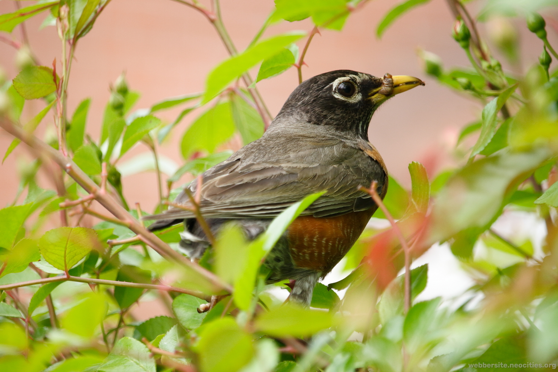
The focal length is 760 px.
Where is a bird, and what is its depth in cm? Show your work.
Pixel: (295, 174)
Edge pixels: (199, 257), (400, 76)
Apparent size = sqrt((400 - 199)**2 + (257 - 76)**2) = 270 px
Real size ~ 10.4 cm
Distance from the camera = focal length * real size / apparent size = 760 * 10.4 / 270 = 29.3 cm
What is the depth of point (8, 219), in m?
0.224
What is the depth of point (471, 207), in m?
0.150
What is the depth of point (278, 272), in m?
0.276
